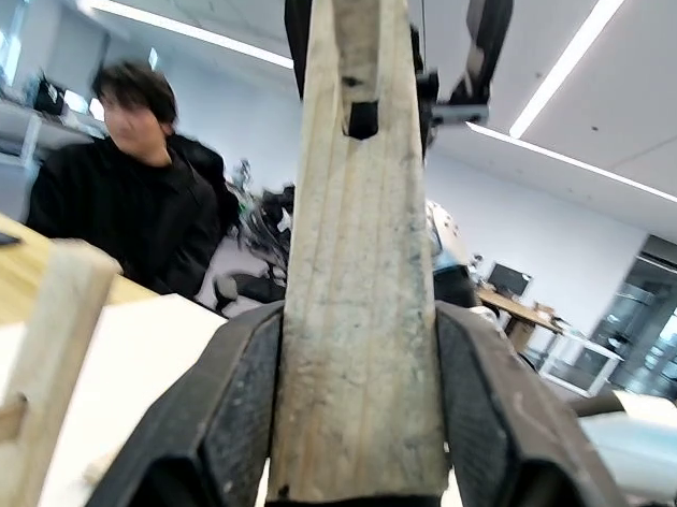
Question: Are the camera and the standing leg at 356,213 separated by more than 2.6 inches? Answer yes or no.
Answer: Yes.

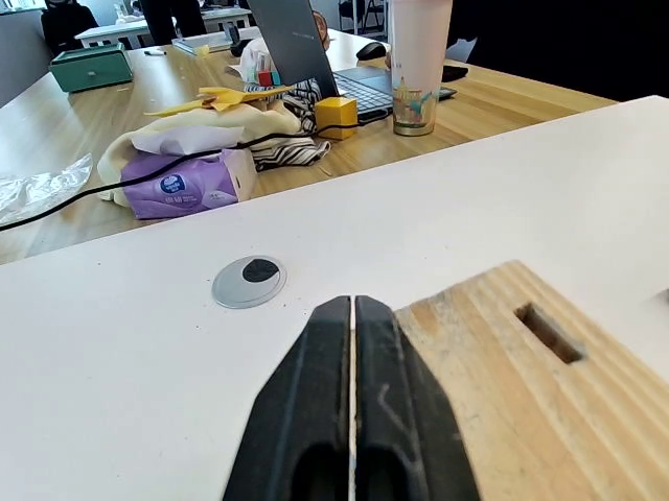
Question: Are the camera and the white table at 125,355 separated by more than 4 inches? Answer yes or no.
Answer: Yes.

